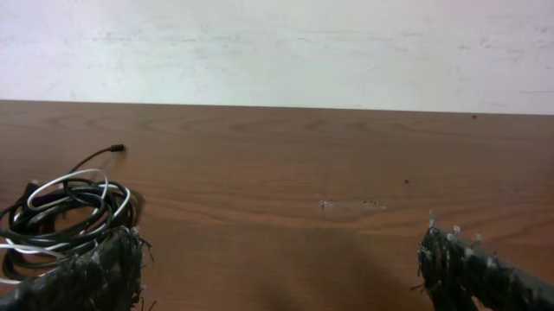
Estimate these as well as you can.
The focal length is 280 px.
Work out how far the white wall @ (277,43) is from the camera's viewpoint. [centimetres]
around 53.4 centimetres
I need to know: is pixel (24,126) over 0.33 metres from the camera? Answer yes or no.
yes
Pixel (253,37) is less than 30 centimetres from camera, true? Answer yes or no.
no
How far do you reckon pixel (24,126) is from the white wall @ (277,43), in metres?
around 0.518 metres
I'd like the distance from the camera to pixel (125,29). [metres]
around 0.552 metres
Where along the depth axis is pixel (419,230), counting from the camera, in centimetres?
around 31.3 centimetres
